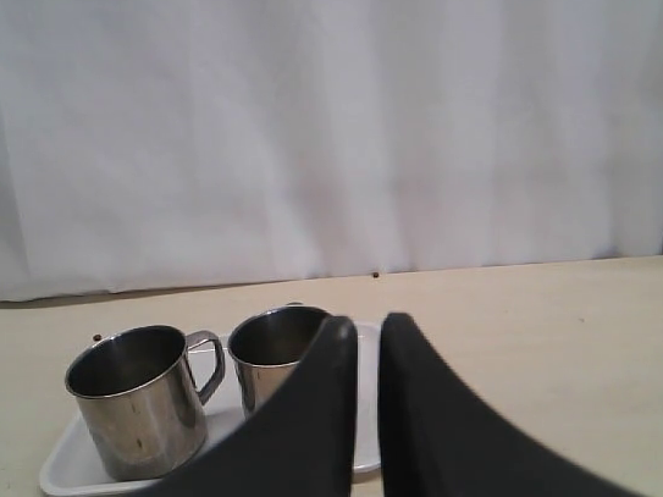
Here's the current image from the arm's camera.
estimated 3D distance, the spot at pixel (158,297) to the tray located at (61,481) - 30.3 cm.
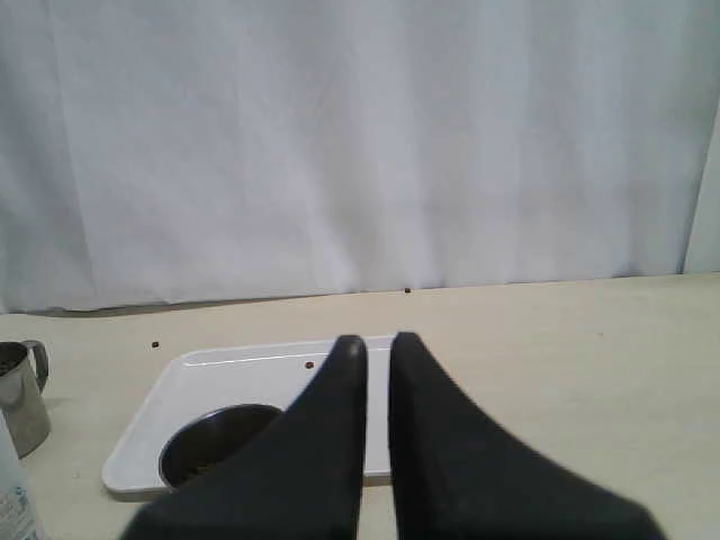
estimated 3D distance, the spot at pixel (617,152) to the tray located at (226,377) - 50.8 cm.
